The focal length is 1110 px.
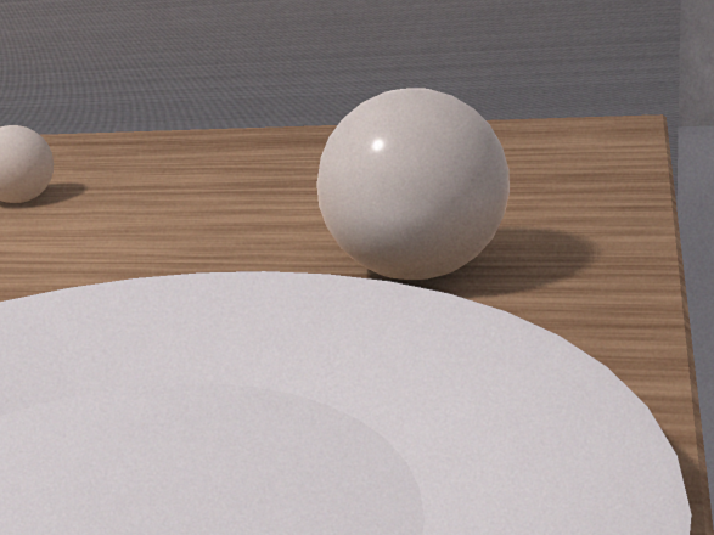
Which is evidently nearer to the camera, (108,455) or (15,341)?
(108,455)

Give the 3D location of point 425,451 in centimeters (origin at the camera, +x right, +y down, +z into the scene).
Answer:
(1.7, 4.7, 28.6)

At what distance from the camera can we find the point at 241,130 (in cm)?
67.5

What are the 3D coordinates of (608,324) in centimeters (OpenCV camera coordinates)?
(8.2, 1.8, 36.5)

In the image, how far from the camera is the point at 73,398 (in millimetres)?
334

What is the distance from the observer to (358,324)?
34.6 centimetres

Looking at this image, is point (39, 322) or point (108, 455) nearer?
point (108, 455)

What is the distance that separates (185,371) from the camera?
0.342 meters

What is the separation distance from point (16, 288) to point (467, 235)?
7.31 inches

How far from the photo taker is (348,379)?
1.064ft

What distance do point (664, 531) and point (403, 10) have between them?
55.4 centimetres

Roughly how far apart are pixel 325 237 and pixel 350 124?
0.089 meters

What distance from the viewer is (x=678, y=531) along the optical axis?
0.733ft

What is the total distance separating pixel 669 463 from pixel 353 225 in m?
0.166

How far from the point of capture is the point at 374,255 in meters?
0.391

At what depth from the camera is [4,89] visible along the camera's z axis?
818 millimetres

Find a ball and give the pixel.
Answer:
(13, 164)
